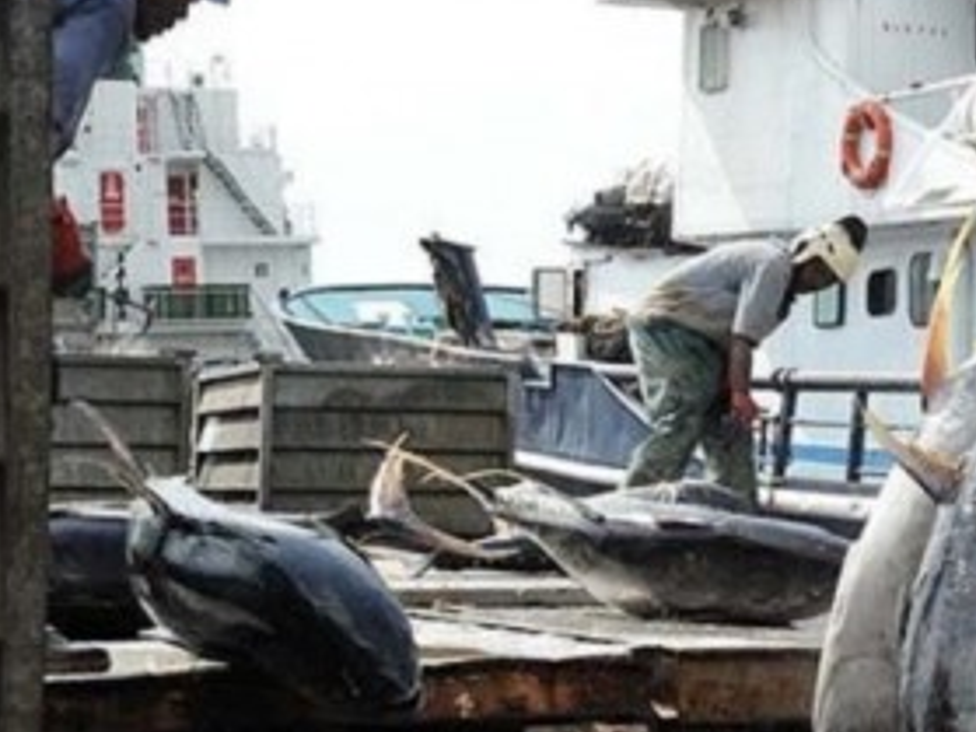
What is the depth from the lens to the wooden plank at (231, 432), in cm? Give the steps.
Edges: (196, 436), (261, 435)
Physical size across the view ≈ 26.9 cm
Size in the image = √((261 - 196)² + (436 - 435)²) = 65 px
Focal length ≈ 2660 px
Distance = focal length × physical size / size in the image = 2660 × 26.9 / 65 = 1100.8 cm
